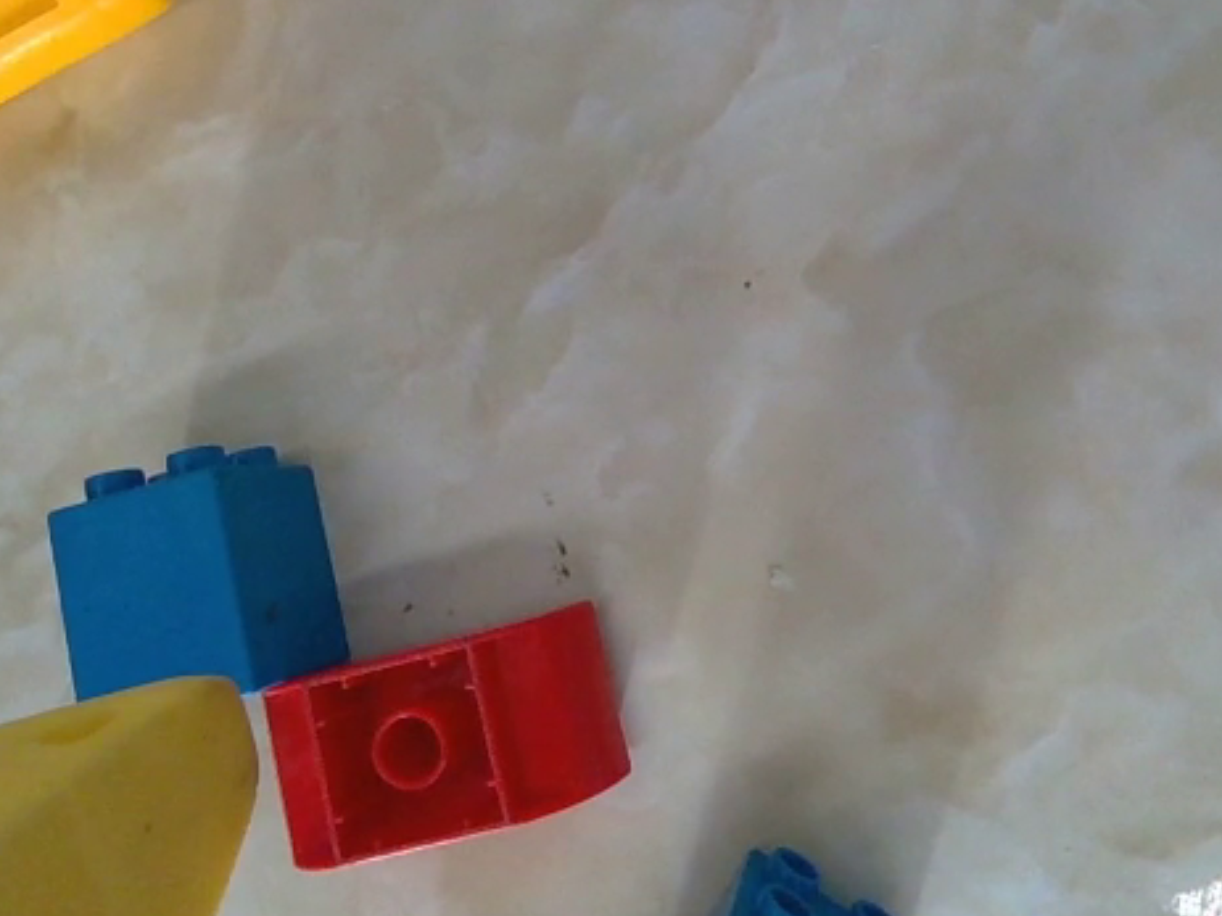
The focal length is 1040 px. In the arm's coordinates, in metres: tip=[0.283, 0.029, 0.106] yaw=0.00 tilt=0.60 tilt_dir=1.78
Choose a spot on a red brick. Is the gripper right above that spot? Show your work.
Red brick: at (442, 729)
Spot straight below the gripper: (837, 602)
Error right in the image: about -0.065 m
Error up in the image: about -0.019 m
Image right, in the arm's axes = (cos(yaw), sin(yaw)) = (cos(0.00), sin(0.00)) = (1.000, 0.000)
Image up, in the arm's axes = (-sin(yaw), cos(yaw)) = (0.000, 1.000)
Move = error right * image right + error up * image up = -0.065 * (1.000, 0.000) + (-0.019) * (0.000, 1.000) = (-0.065, -0.019) m
Target = tip + move = (0.283, 0.029) + (-0.065, -0.019) = (0.218, 0.010) m
Length of the move = sqrt((-0.065)^2 + (-0.019)^2) = 0.068 m
Lined up (within 0.02 m)? 0.068 >= 0.02, so no
